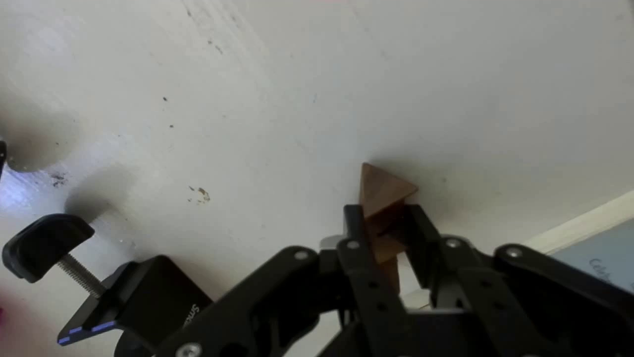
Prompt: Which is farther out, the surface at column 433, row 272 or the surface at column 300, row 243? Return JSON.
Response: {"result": "surface at column 300, row 243"}

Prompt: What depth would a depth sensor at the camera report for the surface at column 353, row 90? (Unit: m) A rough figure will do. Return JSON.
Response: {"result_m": 0.15}

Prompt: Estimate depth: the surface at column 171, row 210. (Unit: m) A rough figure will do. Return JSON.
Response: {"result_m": 0.20}

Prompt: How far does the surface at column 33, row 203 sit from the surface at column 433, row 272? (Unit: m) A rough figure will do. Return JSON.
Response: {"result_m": 0.22}

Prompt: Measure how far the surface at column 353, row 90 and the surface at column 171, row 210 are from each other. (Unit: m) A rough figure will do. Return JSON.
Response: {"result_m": 0.12}

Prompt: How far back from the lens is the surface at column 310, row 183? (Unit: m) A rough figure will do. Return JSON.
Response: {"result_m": 0.18}

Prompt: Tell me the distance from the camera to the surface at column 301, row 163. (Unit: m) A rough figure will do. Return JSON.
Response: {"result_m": 0.17}

